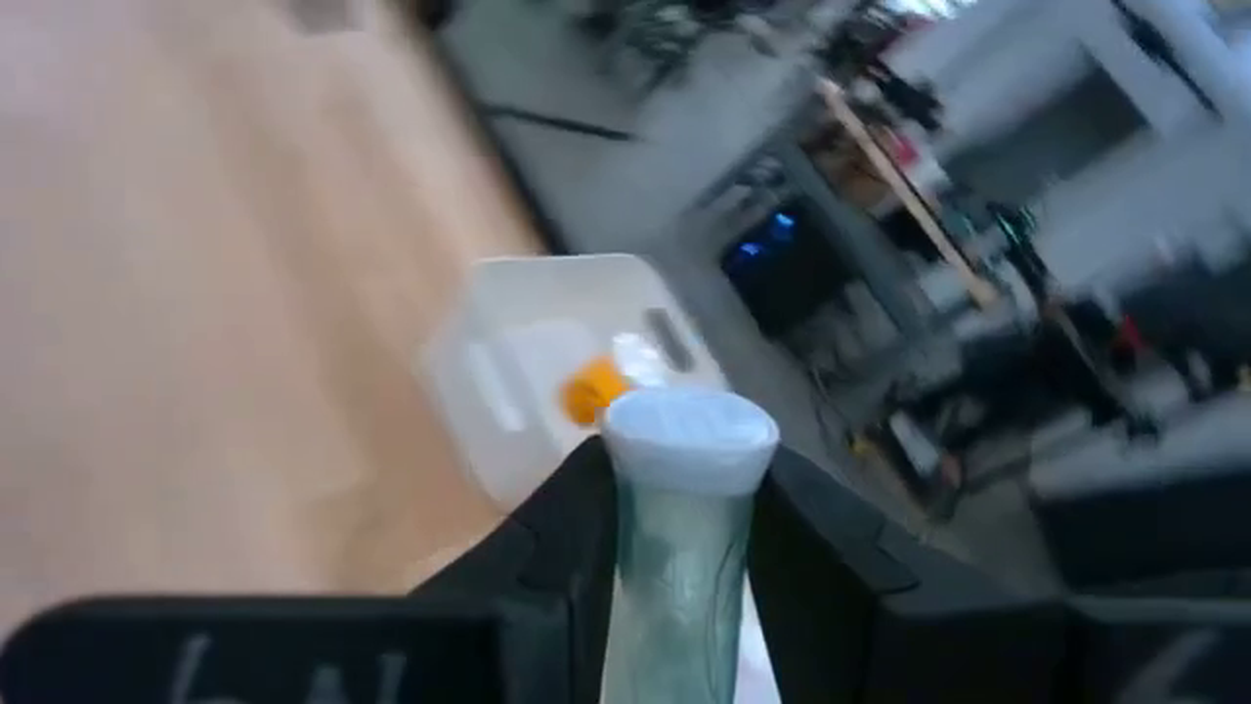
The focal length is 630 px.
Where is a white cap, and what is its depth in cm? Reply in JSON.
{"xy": [689, 435], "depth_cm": 8.7}
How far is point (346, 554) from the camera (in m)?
0.30
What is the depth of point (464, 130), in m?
0.58
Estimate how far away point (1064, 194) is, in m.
3.51
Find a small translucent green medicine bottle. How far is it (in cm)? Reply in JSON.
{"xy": [677, 568], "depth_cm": 8.9}
